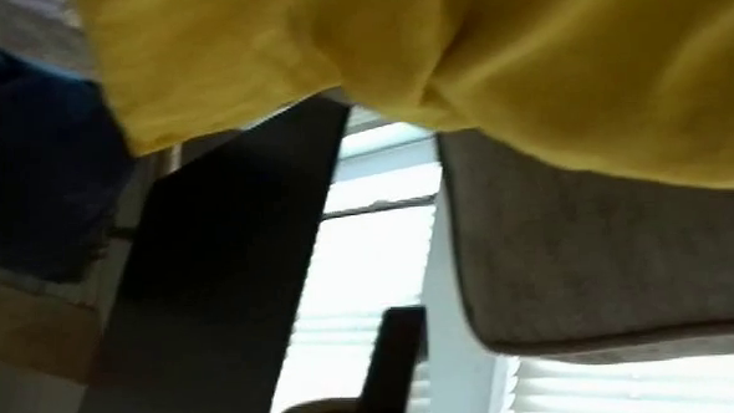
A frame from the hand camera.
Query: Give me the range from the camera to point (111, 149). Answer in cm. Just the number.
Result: 162.7
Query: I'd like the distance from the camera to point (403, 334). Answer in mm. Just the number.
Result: 145
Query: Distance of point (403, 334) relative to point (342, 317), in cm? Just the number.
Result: 126.5
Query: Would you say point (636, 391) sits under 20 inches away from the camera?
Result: No
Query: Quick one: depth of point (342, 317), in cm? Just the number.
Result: 140.1
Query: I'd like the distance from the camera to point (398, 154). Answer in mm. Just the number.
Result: 1369
